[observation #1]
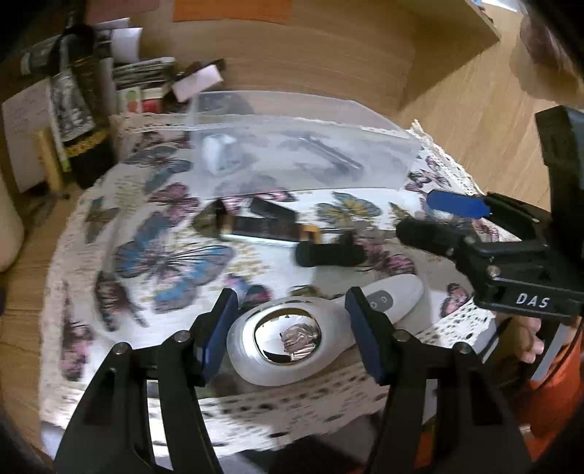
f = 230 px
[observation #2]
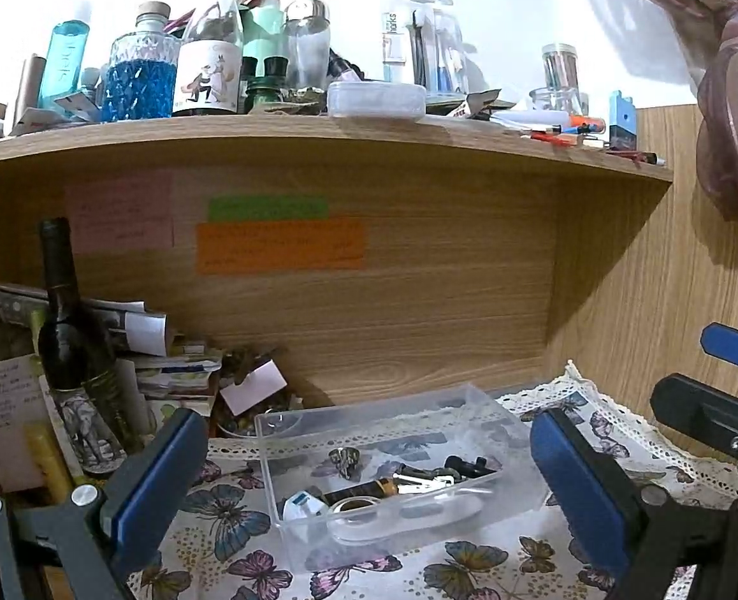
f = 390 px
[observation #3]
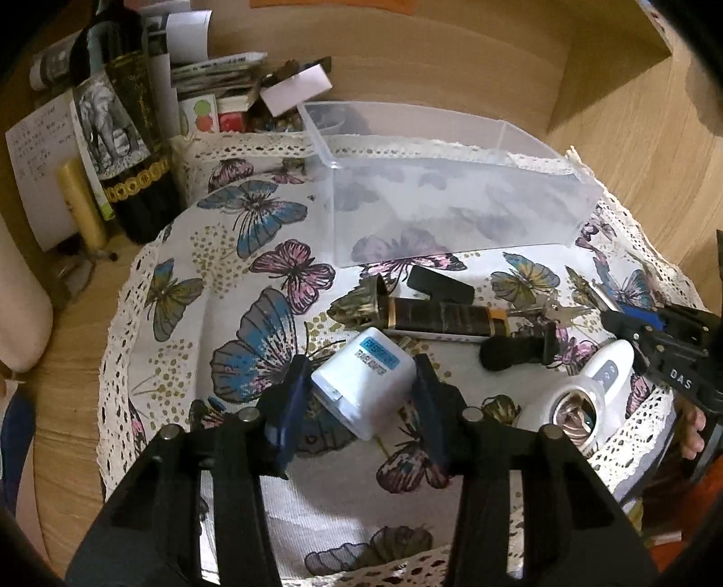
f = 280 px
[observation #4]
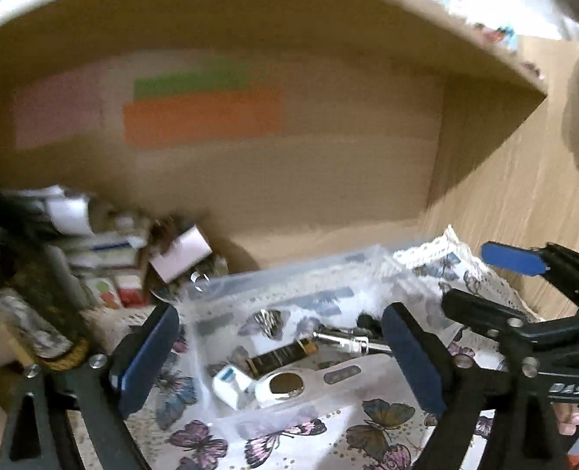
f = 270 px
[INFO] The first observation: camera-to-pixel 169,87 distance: 24.0 centimeters
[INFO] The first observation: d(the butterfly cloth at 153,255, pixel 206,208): 5.6 centimeters
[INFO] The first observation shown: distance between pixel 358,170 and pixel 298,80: 27.2 centimeters
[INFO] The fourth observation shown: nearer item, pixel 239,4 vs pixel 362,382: pixel 239,4
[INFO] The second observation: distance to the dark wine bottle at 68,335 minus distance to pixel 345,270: -24.6 centimeters
